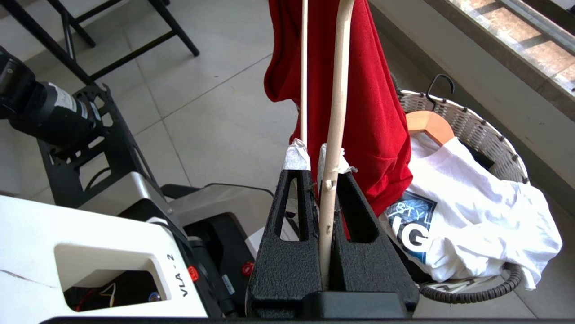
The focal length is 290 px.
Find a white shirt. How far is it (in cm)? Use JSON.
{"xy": [485, 203], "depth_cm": 44.6}
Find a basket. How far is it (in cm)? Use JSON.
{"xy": [471, 123], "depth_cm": 53.2}
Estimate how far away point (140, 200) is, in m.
0.428
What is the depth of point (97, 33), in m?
1.343
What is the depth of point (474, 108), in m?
0.848
